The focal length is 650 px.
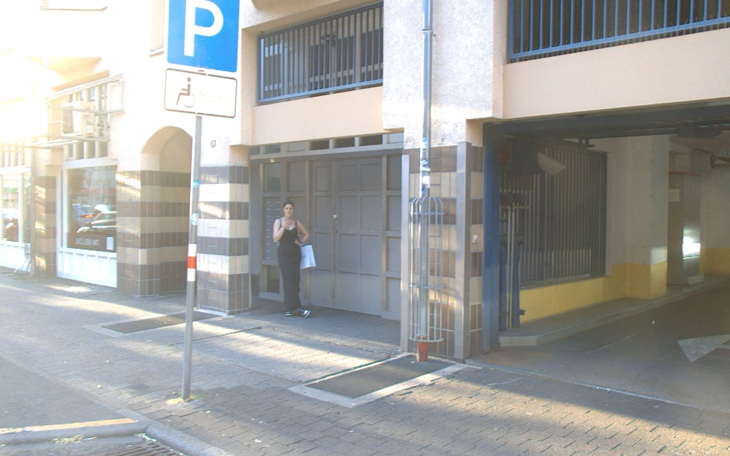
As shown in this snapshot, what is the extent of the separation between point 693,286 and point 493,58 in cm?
728

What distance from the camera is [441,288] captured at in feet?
21.3

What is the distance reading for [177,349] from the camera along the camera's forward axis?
23.9 feet

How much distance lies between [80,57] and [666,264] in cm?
1106

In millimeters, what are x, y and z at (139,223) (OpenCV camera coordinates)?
(-3758, -74, 10894)

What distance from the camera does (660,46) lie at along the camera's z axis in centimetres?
529

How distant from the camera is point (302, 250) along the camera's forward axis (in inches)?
363

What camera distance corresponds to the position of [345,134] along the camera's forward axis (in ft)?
25.7

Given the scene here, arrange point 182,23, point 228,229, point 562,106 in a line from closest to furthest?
point 182,23
point 562,106
point 228,229

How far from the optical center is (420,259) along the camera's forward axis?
680cm

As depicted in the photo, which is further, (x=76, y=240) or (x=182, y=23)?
(x=76, y=240)

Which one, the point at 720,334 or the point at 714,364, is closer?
the point at 714,364

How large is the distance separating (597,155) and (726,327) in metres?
2.80

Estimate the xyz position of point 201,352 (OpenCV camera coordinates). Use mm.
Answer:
(-1760, 1277, 7060)

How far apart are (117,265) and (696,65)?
10.1 m

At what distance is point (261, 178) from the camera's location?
432 inches

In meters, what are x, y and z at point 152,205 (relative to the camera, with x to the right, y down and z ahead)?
(-3.56, -0.35, 10.97)

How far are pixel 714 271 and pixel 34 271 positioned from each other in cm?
1406

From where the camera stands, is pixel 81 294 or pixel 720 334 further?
pixel 81 294

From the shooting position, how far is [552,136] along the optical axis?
748 cm

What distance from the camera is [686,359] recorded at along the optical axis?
6.44 m

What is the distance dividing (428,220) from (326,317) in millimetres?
3028

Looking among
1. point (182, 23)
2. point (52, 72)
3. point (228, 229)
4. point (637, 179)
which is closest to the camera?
point (182, 23)
